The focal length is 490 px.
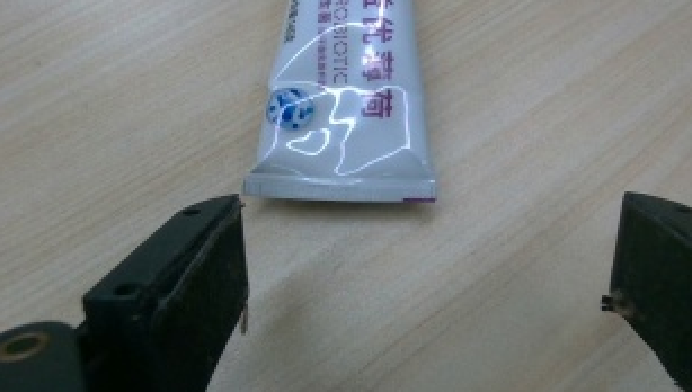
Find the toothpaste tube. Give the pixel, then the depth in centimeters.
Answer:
[348,73], 12.9 centimeters

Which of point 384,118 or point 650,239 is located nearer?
point 650,239

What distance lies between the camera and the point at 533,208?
0.123 m

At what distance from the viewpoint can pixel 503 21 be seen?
148mm

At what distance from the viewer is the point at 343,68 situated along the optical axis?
0.129m

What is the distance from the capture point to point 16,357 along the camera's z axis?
6.2 cm

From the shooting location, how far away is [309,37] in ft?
0.441

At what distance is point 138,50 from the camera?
0.507 feet

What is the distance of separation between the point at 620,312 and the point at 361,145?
72 millimetres

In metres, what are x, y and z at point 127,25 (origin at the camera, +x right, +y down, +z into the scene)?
(-0.068, -0.054, 0.159)

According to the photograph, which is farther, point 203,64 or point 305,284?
point 203,64

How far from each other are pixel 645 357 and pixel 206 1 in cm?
16.1

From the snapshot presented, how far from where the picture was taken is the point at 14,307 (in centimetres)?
12.5

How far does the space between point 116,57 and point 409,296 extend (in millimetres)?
114

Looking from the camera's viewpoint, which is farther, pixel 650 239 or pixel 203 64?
pixel 203 64

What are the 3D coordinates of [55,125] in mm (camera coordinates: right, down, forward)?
(-82, -20, 146)

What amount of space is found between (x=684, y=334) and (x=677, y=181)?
6.9 centimetres

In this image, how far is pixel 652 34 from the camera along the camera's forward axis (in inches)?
5.56
